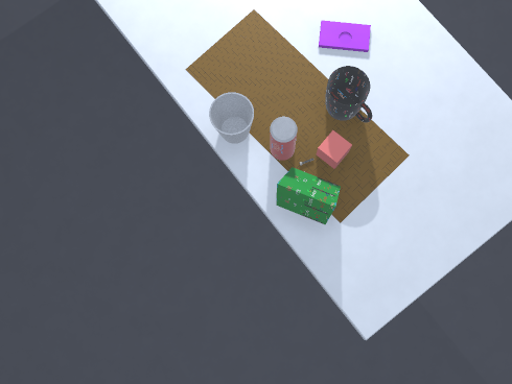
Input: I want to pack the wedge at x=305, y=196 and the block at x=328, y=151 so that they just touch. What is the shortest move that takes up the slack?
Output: Approx. 0.030 m.
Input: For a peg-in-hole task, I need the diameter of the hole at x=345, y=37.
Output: Approx. 0.030 m.
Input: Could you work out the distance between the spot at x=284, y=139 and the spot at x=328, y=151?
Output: Approx. 0.124 m.
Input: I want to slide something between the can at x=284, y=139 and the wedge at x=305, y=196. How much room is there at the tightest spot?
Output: Approx. 0.019 m.
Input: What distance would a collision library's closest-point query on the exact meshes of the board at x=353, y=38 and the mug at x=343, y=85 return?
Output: Approx. 0.092 m.
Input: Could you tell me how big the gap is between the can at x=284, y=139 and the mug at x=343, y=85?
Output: Approx. 0.098 m.
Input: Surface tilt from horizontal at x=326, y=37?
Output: Approx. 0 deg.
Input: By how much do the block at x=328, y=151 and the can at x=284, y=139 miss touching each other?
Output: Approx. 0.047 m.
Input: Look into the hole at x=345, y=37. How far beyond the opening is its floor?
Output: Approx. 0.003 m.
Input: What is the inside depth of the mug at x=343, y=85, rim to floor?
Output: Approx. 0.095 m.
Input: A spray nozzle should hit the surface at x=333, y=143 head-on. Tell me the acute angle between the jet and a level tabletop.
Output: Approx. 90 deg.
